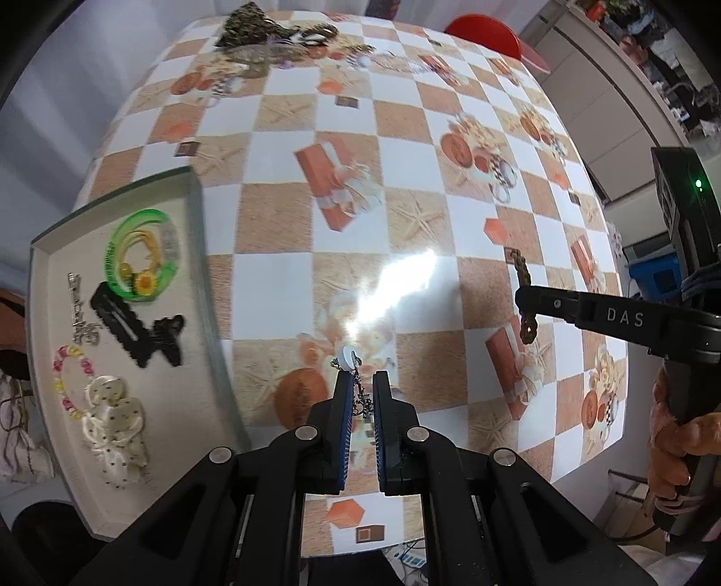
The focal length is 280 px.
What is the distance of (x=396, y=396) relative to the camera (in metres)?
0.212

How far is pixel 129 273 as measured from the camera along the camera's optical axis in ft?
0.543

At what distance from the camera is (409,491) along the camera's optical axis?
6.7 centimetres

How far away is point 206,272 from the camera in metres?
0.192

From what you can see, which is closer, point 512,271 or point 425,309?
point 425,309

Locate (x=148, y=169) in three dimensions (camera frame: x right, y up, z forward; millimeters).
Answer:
(-211, 136, 188)

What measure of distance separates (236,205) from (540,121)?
0.504 metres

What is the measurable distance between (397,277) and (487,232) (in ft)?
0.378

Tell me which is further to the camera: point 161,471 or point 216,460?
point 161,471

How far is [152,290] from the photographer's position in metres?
0.161

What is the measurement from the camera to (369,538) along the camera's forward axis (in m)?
0.183

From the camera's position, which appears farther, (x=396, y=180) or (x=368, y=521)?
(x=396, y=180)

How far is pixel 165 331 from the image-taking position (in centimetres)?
17.0

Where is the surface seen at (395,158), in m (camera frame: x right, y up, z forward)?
(0.032, 0.148, 0.249)

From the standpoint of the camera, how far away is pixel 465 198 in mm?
259

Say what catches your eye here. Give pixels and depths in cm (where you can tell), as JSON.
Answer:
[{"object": "cream bow", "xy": [116, 419]}, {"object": "black hair clip", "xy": [136, 332], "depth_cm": 16.2}, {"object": "grey tray", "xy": [199, 253], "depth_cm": 19.1}, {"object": "green ring", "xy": [139, 254]}, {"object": "red stool", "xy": [492, 34]}, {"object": "round white charm", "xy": [347, 359]}]

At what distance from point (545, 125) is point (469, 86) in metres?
0.161

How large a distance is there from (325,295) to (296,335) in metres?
0.038
